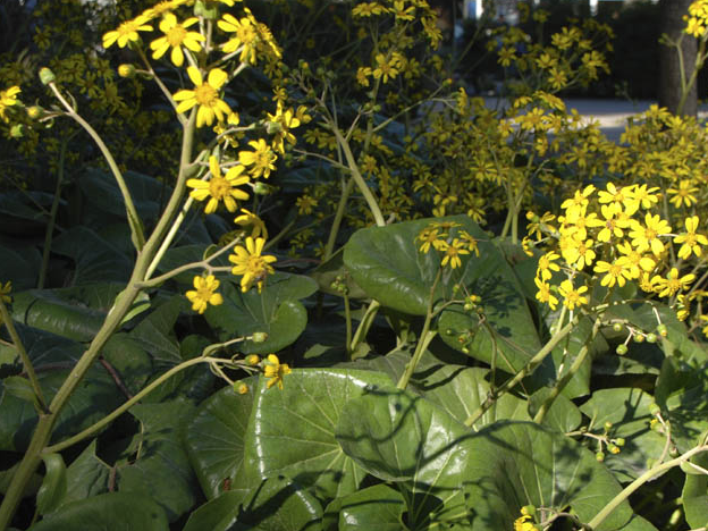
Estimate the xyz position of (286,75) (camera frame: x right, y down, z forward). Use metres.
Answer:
(-0.24, -0.68, 3.34)

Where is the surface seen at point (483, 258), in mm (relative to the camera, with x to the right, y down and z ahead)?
(341, -19, 2413)

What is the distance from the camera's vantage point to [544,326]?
2.49 metres

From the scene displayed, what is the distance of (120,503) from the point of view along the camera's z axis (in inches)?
68.5

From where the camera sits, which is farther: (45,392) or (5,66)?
(5,66)

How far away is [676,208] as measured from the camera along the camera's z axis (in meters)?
3.19

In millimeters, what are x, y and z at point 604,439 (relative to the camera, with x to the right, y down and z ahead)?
(495, 344, 1806)

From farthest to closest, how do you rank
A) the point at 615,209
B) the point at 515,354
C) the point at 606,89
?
the point at 606,89
the point at 515,354
the point at 615,209

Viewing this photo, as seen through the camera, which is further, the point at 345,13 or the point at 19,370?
the point at 345,13

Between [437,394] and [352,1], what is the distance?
10.0 feet

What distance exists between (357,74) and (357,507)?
1.62 meters

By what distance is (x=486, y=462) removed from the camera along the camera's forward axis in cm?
178

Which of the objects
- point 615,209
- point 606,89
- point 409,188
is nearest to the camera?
point 615,209

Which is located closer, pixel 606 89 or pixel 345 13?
pixel 345 13

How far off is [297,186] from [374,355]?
1784mm

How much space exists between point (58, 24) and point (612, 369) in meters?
2.48

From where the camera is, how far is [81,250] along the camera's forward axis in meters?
3.06

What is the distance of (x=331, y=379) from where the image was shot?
78.4 inches

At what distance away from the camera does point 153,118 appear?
4016 mm

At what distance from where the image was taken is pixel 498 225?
4.05 meters

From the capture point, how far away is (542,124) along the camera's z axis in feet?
9.42

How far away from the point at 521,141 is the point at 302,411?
148 centimetres

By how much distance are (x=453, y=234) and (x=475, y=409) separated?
53 cm
